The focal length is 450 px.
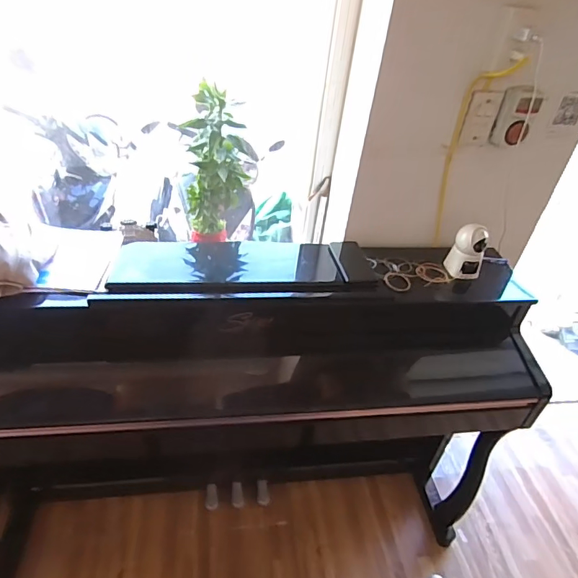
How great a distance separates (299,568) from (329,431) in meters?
0.535

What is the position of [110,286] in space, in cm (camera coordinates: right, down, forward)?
(-38.0, -0.5, 96.5)

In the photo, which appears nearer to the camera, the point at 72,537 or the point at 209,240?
the point at 209,240

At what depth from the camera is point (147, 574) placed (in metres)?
1.371

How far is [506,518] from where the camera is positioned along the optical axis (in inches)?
63.63

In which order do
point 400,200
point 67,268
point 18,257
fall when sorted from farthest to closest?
point 400,200 > point 67,268 > point 18,257

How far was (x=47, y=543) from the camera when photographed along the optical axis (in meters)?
1.430

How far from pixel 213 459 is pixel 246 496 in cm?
16.6

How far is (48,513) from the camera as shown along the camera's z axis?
147.8cm

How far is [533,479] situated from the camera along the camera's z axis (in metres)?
1.794

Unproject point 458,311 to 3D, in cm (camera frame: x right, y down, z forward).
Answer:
(48.9, 6.5, 131.0)

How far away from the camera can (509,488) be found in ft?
5.681

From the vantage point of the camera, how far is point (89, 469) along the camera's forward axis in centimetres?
153.2

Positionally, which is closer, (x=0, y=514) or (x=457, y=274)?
(x=457, y=274)

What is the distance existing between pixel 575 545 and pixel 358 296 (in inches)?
49.87

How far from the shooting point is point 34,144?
182.4 cm

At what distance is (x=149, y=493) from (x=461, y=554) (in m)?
1.057

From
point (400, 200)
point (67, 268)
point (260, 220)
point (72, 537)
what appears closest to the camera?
point (67, 268)

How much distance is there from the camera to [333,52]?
1114 millimetres

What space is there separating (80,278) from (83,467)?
0.820 meters

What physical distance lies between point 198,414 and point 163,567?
0.566 m

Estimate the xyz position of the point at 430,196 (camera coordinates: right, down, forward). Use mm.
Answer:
(360, -235, 1154)

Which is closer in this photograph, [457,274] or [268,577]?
[457,274]
